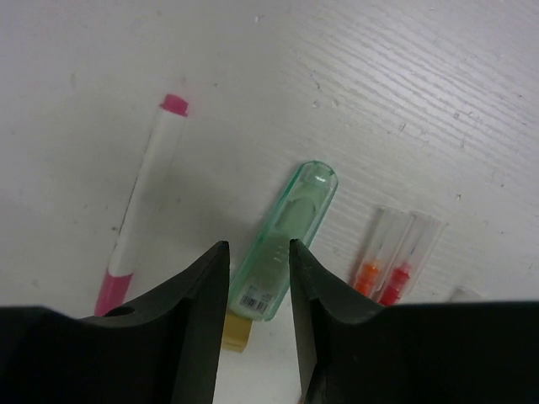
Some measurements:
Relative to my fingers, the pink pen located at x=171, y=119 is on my left.
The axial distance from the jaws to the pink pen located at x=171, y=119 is 1.7 inches.
